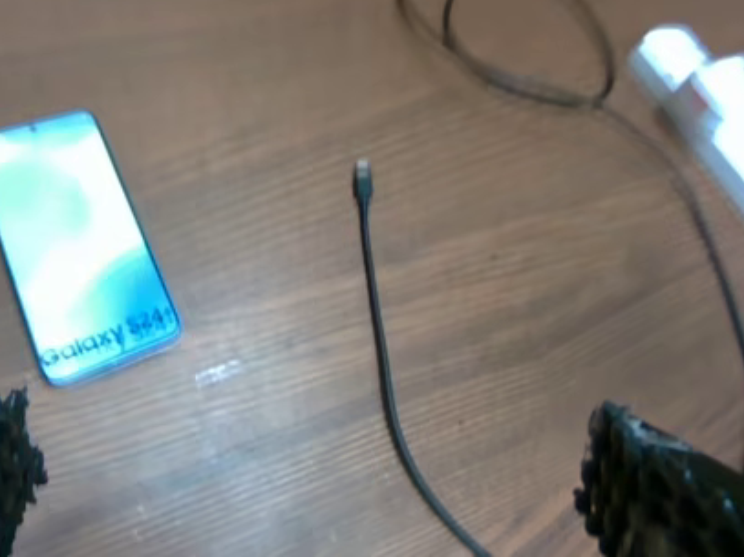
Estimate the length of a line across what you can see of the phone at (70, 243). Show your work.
Physical span ~ 7.3 cm
Edge pixels: (8, 264), (138, 222)
Apparent span = sqrt((138 - 8)**2 + (264 - 222)**2) = 137 px
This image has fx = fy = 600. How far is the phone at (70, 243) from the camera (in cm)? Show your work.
Depth = focal length * physical span / apparent span = 600 * 7.3 / 137 = 32.0 cm
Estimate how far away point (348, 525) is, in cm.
31.0
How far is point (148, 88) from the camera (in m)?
0.403
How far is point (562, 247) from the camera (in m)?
0.422
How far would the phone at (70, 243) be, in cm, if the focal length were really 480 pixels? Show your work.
Depth = focal length * physical span / apparent span = 480 * 7.3 / 137 = 25.6 cm
